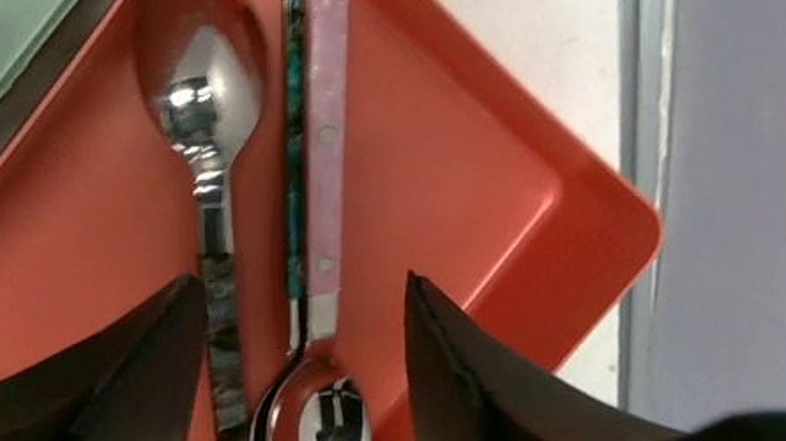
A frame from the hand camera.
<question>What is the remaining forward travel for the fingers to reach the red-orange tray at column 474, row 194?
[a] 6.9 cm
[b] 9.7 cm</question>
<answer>b</answer>
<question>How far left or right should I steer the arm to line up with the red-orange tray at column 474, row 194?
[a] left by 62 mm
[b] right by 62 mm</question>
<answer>b</answer>
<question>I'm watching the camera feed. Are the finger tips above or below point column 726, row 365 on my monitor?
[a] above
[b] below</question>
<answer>a</answer>
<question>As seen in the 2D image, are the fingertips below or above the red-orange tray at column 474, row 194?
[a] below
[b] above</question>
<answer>a</answer>
